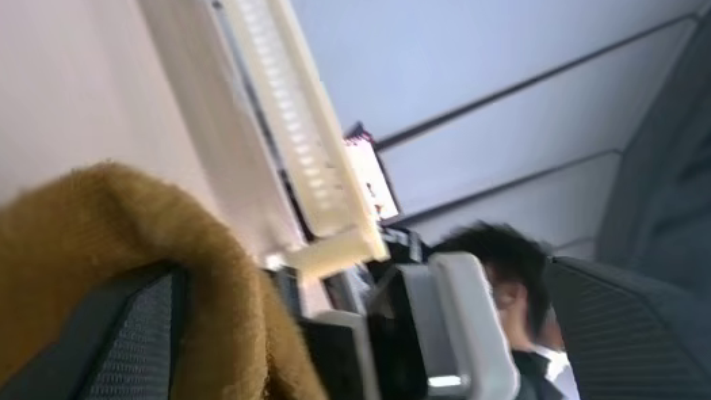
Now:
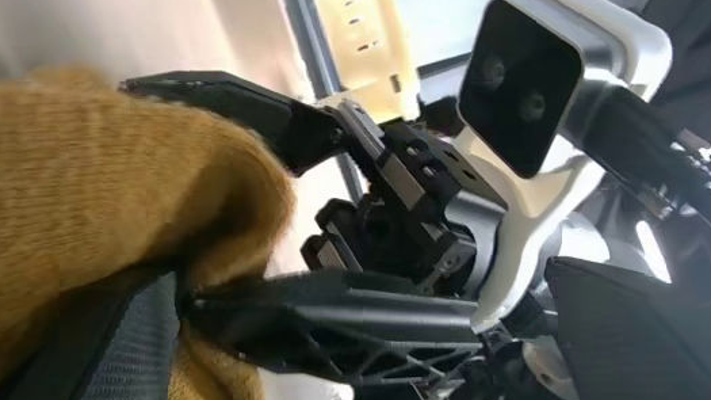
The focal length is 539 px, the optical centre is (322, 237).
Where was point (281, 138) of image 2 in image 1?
hidden
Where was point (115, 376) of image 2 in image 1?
on the gripper
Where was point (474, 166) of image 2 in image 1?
hidden
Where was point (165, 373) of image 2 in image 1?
on the gripper
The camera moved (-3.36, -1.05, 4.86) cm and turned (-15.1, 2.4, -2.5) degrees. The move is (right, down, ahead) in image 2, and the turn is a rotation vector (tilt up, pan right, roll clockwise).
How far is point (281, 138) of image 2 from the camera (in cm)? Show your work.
Match in image 1: hidden, so can't triangulate
Estimated depth ~ 17.2 cm
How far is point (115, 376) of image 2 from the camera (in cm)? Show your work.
Match in image 1: it moves with the camera, so can't triangulate
Estimated depth ~ 6.8 cm
